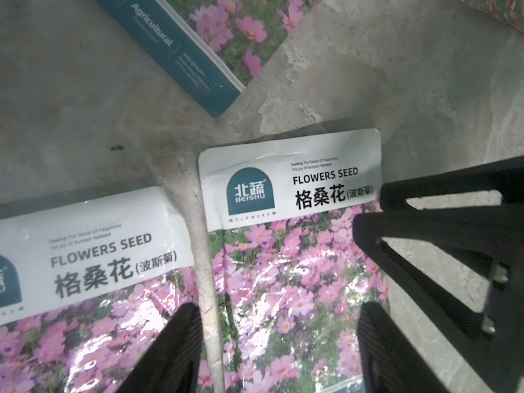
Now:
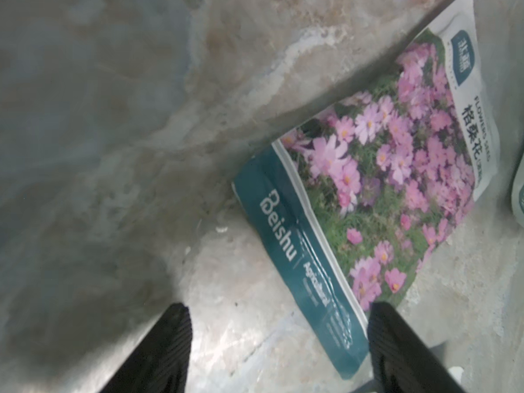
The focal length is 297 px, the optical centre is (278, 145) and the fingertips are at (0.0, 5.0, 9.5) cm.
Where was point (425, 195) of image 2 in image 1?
out of view
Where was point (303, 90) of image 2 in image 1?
out of view
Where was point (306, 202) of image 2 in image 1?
out of view
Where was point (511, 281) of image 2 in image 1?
[454, 59]
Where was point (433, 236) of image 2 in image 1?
out of view
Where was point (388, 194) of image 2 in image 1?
out of view
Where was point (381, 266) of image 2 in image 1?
[229, 14]
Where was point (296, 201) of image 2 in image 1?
out of view
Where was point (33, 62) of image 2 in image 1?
out of view
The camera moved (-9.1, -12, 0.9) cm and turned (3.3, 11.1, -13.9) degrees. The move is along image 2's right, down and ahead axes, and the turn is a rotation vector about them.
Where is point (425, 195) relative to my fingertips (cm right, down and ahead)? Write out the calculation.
Match in image 1: out of view, so can't triangulate
Depth by eye ≈ 15.7 cm
Right of the camera = (x - centre x) · depth / focal length = (425 - 278) · 15.7 / 297 = 7.8 cm
Down from the camera = (y - centre y) · depth / focal length = (195 - 145) · 15.7 / 297 = 2.6 cm
Offset = (right, down, depth) - fingertips = (7.8, 2.6, 15.7) - (0.0, 5.0, 9.5) = (7.8, -2.4, 6.2) cm
Would the fingertips close on that exact spot? no
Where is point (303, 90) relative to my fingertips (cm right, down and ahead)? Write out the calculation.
Match in image 1: out of view, so can't triangulate
Depth by eye ≈ 12.3 cm
Right of the camera ≈ 1.0 cm
Down from the camera ≈ -2.1 cm
Offset = (right, down, depth) - fingertips = (1.0, -2.1, 12.3) - (0.0, 5.0, 9.5) = (1.0, -7.1, 2.8) cm
Would the fingertips close on that exact spot? no
